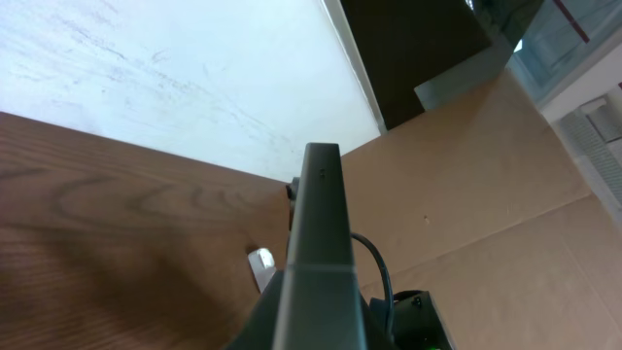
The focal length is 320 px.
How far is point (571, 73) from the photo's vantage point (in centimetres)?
253.7

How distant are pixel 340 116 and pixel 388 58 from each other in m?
0.175

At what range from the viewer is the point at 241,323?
0.545m

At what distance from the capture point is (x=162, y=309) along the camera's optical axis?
0.410 meters

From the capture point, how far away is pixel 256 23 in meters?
0.376

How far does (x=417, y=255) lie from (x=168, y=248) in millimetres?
722

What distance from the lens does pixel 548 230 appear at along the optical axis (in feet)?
2.728

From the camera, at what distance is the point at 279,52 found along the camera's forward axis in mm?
445

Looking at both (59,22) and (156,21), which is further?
(156,21)

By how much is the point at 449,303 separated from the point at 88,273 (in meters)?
0.873

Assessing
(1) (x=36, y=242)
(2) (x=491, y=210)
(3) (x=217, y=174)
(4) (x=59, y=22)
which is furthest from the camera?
(2) (x=491, y=210)

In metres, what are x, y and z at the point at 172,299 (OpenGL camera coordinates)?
(-0.195, -0.171, -0.432)

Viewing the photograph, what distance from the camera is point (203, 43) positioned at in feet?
1.213

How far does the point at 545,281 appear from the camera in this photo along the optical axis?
81.6 centimetres

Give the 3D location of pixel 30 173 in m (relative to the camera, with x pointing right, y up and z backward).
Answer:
(-0.304, 0.002, -0.335)

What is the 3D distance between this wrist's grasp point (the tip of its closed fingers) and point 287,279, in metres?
0.031

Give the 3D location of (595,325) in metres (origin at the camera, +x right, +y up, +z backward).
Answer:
(0.684, -0.364, -0.762)

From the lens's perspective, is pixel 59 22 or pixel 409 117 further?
pixel 409 117

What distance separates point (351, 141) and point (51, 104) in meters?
0.748

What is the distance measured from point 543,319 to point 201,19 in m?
1.004

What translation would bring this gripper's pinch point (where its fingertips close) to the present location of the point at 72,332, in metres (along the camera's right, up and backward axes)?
(-0.233, -0.118, -0.207)

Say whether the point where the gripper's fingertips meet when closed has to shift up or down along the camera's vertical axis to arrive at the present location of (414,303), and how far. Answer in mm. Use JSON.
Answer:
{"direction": "down", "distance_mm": 80}

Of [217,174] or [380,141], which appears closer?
[217,174]

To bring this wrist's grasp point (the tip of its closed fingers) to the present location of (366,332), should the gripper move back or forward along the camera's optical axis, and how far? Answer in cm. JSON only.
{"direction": "back", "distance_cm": 3.7}

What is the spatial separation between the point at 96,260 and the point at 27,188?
10.2 cm

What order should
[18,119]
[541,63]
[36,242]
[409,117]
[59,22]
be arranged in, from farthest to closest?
[541,63], [409,117], [18,119], [36,242], [59,22]

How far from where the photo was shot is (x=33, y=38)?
0.924 ft
